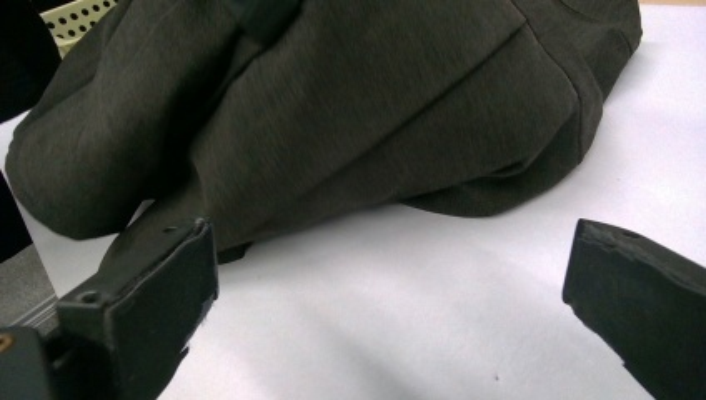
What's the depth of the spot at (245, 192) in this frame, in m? 0.171 m.
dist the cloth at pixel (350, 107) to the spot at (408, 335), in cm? 10.5 cm.
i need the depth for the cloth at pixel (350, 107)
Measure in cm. 15.7 cm.
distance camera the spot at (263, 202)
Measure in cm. 17.5 cm.
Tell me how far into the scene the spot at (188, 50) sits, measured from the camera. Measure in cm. 15.5 cm.
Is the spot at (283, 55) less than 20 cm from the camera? Yes.
